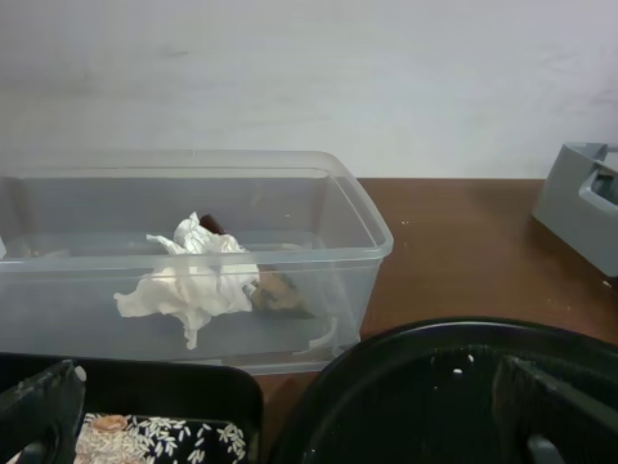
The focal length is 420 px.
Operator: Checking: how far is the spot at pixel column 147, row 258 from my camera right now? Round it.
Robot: 25 cm
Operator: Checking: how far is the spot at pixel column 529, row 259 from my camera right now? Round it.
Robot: 49 cm
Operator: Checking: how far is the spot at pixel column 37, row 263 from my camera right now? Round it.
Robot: 23 cm
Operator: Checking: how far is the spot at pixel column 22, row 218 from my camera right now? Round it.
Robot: 38 cm
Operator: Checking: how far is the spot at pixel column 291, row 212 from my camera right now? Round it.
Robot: 44 cm
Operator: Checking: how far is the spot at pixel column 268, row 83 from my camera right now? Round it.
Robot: 55 cm
